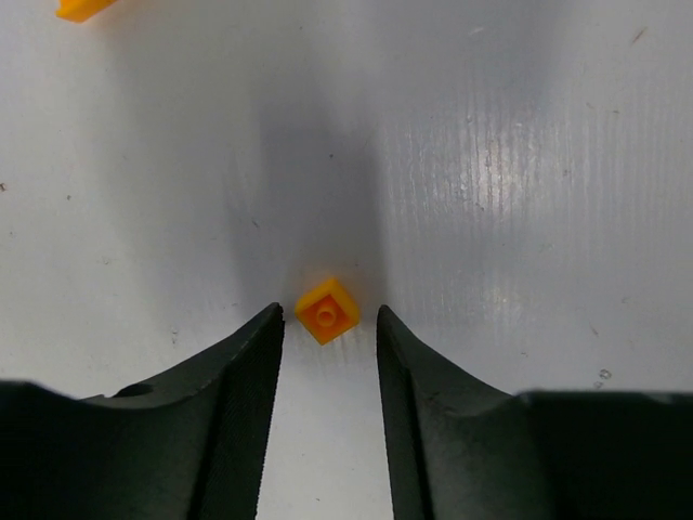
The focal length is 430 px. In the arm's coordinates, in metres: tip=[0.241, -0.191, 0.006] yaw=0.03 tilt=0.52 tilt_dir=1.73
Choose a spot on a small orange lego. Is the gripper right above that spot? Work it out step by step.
Small orange lego: at (328, 311)
Going straight down, the gripper lands at: (328, 313)
Error right in the image ~ 0.001 m
Error up in the image ~ 0.005 m
Image right, in the arm's axes = (cos(yaw), sin(yaw)) = (cos(0.03), sin(0.03)) = (1.000, 0.030)
Image up, in the arm's axes = (-sin(yaw), cos(yaw)) = (-0.030, 1.000)
Move = error right * image right + error up * image up = 0.001 * (1.000, 0.030) + 0.005 * (-0.030, 1.000) = (0.001, 0.005) m
Goal = tip + move = (0.241, -0.191) + (0.001, 0.005) = (0.242, -0.186) m
Length of the move = sqrt(0.001**2 + 0.005**2) = 0.005 m
Lined up (within 0.02 m)? 0.005 < 0.02, so yes
